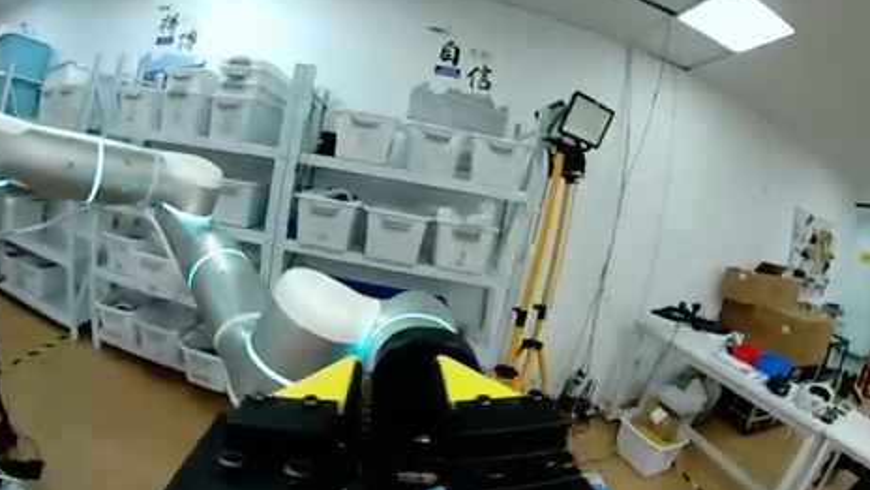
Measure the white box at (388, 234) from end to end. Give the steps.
True span ~ 25.7 cm
Edges: (366, 231), (423, 240)
Span in the image = sqrt((423 - 366)**2 + (240 - 231)**2) = 58 px
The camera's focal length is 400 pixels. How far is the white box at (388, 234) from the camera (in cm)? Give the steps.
Depth = focal length * true span / span in the image = 400 * 25.7 / 58 = 177.2 cm
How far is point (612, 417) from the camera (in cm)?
223.5
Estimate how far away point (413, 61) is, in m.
2.305
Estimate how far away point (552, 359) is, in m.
2.425
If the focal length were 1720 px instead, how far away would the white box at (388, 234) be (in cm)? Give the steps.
Depth = focal length * true span / span in the image = 1720 * 25.7 / 58 = 762.1 cm
